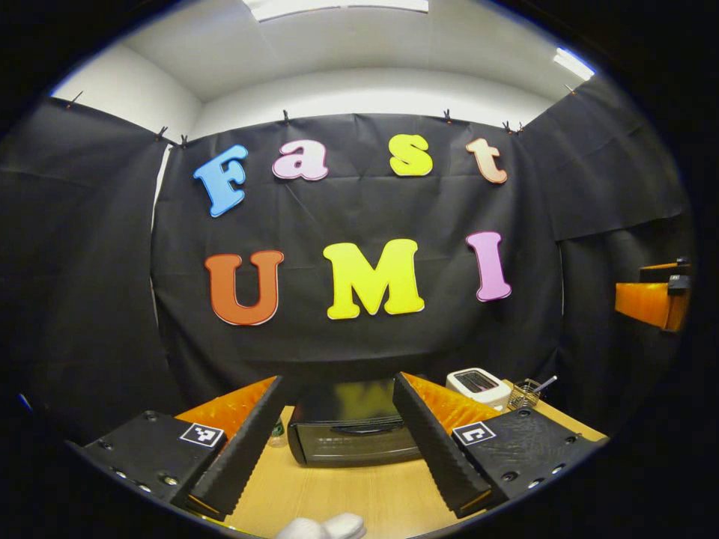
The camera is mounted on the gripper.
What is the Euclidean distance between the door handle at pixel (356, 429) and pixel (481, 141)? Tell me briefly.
Around 1.262 m.
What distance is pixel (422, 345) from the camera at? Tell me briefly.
About 0.764 m.
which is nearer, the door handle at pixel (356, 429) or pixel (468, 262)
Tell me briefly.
The door handle at pixel (356, 429).
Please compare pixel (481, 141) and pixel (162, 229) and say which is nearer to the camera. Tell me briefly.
That's pixel (162, 229).
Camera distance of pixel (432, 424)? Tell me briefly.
Close to 0.078 m.
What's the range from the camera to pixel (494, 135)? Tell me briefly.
Pixel (494, 135) sits about 0.858 m away.
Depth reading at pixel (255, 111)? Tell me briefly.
Roughly 0.936 m.
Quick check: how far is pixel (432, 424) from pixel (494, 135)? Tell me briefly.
About 1.308 m apart.
